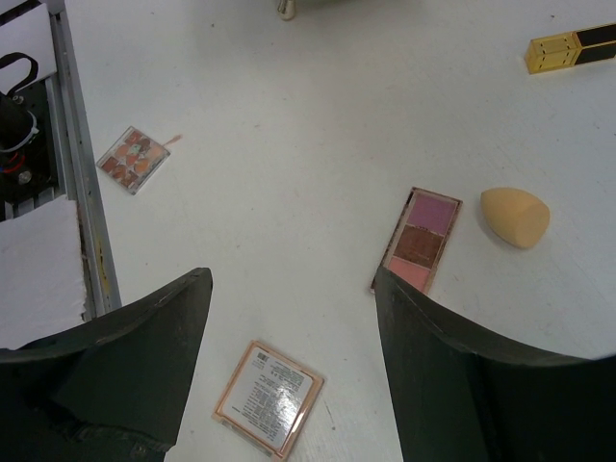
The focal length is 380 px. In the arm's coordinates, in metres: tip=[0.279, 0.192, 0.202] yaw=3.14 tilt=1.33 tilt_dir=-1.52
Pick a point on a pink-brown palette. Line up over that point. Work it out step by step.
Pink-brown palette: at (416, 247)
Where the gripper would land: (347, 348)
Gap right in the picture ≈ 0.064 m
Gap up in the picture ≈ 0.082 m
Picture right, in the arm's axes = (cos(yaw), sin(yaw)) = (cos(3.14), sin(3.14)) = (-1.000, 0.002)
Picture up, in the arm's axes = (-sin(yaw), cos(yaw)) = (-0.002, -1.000)
Move = gap right × picture right + gap up × picture up = 0.064 × (-1.000, 0.002) + 0.082 × (-0.002, -1.000) = (-0.064, -0.082) m
Target = tip + move = (0.279, 0.192) + (-0.064, -0.082) = (0.215, 0.110) m
Length of the move = √((-0.064)² + (-0.082)²) = 0.104 m
Lined up before moving (within 0.02 m)? 0.104 ≥ 0.02, so no
